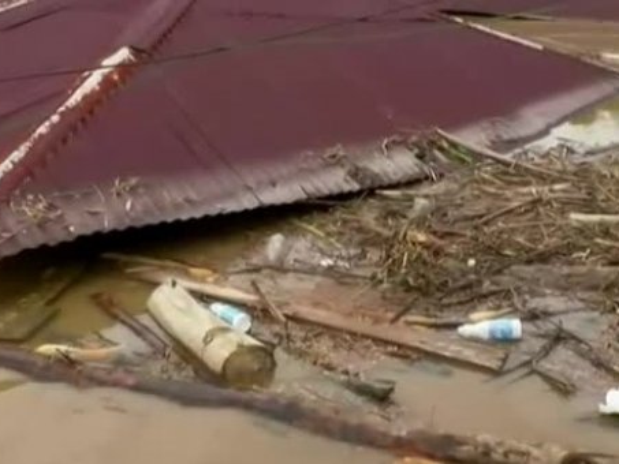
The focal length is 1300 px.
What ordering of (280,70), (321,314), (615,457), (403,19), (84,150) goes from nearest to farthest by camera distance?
(615,457)
(321,314)
(84,150)
(280,70)
(403,19)

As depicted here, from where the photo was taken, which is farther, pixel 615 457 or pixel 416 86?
pixel 416 86

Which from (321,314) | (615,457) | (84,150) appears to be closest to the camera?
(615,457)

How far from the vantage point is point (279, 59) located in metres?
8.23

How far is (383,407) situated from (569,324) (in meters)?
1.03

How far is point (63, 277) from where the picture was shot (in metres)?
6.49

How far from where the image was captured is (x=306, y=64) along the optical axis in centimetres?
818

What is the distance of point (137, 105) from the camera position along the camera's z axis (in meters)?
7.30

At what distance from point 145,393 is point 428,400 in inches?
44.2

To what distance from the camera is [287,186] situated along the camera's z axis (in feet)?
23.0

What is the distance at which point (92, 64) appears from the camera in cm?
769

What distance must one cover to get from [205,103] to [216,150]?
499mm

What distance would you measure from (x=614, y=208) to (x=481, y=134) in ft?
5.03

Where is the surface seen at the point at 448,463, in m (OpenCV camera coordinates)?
(0.47, 0.79, 4.42)

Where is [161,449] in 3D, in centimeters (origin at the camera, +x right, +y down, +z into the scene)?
(-55, 81, 486)

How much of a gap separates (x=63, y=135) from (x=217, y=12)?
2.29 m

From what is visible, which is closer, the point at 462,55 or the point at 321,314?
the point at 321,314

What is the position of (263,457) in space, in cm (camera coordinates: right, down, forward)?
(-17, 82, 473)

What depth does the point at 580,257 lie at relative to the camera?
19.8ft

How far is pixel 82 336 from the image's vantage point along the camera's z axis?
19.3 feet

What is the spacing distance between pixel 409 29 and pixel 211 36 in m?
1.65

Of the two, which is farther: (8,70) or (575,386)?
(8,70)

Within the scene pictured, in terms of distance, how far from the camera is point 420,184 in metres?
7.30
